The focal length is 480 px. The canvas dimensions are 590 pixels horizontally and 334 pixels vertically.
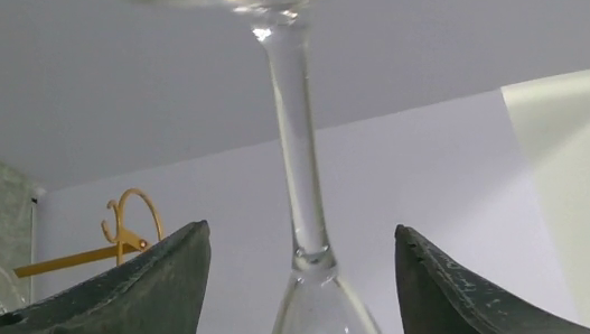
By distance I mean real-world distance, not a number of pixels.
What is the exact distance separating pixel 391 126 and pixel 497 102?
0.207m

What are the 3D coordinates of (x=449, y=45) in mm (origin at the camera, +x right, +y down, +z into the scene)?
(240, -188, 738)

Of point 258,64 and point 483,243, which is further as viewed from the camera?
point 483,243

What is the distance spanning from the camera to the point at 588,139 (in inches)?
35.01

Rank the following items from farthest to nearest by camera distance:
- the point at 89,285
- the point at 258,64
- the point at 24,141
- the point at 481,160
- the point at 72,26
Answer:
the point at 481,160
the point at 24,141
the point at 258,64
the point at 72,26
the point at 89,285

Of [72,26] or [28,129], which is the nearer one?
[72,26]

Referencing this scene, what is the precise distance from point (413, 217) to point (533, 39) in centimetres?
35.1

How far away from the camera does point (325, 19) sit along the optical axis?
644 mm

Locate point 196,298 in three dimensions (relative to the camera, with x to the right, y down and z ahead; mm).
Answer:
(-28, 38, 140)

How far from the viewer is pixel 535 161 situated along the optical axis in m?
0.884

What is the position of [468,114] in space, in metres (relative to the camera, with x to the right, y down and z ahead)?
(0.326, -0.097, 0.891)

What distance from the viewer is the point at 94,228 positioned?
0.901m

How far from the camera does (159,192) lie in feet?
2.984

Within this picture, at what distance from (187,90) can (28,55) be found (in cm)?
20.8

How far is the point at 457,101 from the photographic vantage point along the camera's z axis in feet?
2.957

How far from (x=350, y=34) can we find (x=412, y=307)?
598mm

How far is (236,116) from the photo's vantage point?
0.817m

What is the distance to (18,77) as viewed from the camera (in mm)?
644

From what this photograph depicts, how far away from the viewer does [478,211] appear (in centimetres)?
82.6

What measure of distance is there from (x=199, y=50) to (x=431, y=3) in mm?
319

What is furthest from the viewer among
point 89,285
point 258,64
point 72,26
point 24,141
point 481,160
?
point 481,160

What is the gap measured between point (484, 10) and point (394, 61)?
0.148m

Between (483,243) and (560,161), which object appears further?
(560,161)
